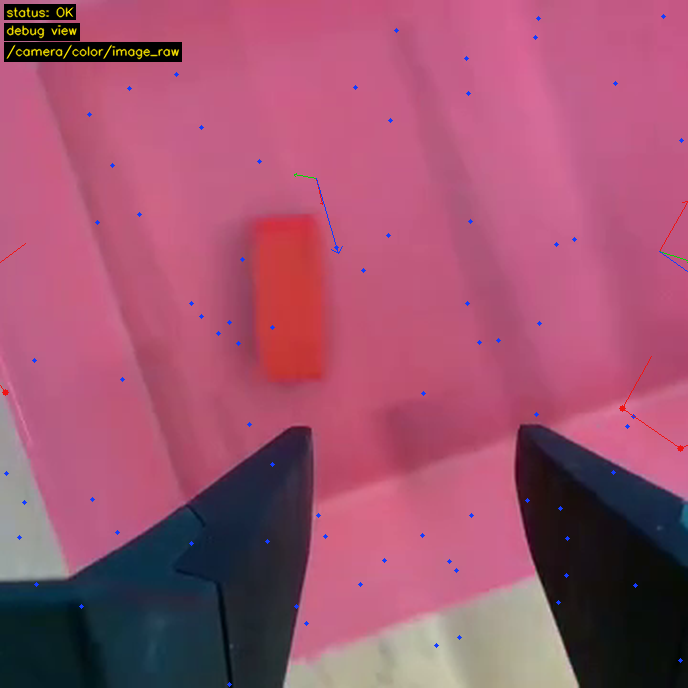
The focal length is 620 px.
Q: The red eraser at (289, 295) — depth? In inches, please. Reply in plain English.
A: From the viewpoint of this photo, the red eraser at (289, 295) is 7.4 inches away.
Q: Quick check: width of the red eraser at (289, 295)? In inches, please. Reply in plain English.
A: The width across the red eraser at (289, 295) works out to 0.8 inches.
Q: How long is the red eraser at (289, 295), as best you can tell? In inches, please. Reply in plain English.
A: The span of the red eraser at (289, 295) along its longest direction is 2.0 inches.
